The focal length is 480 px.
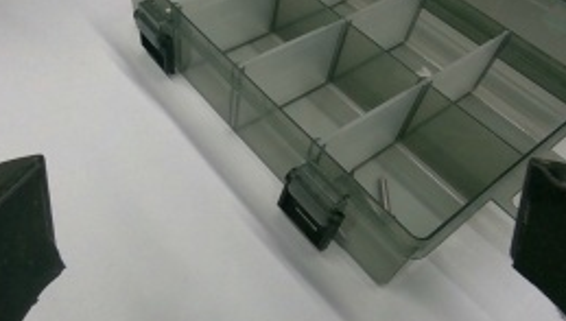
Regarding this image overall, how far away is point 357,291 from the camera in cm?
18.9

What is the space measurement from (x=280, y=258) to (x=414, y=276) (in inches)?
2.12

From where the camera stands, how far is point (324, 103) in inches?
9.68

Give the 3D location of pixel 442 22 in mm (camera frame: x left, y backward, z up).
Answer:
(-85, -261, 74)

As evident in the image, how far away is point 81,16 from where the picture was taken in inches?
10.27

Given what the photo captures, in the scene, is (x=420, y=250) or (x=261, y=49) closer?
(x=420, y=250)

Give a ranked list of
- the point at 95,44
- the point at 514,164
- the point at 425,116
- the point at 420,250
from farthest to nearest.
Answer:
the point at 95,44 > the point at 425,116 > the point at 514,164 > the point at 420,250

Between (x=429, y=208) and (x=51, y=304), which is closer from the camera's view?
(x=51, y=304)

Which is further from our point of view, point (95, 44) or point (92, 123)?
point (95, 44)

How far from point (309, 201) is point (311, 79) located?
0.082m

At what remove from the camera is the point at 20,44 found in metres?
0.240

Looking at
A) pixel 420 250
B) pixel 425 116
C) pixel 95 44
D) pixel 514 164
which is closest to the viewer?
pixel 420 250

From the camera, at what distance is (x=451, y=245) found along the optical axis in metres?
0.208

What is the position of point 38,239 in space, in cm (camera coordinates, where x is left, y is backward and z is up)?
(4.3, -8.1, -1.4)

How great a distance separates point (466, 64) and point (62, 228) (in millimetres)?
191

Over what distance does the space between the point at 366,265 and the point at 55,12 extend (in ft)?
0.714

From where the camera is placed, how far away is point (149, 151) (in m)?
0.212

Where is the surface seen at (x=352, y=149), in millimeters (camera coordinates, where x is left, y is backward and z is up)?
(-29, -201, 5)

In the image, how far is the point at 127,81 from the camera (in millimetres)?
236

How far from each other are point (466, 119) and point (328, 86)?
78 mm

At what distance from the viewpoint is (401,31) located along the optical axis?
0.884 feet

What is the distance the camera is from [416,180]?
0.224 metres

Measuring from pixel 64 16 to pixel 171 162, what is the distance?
122 mm
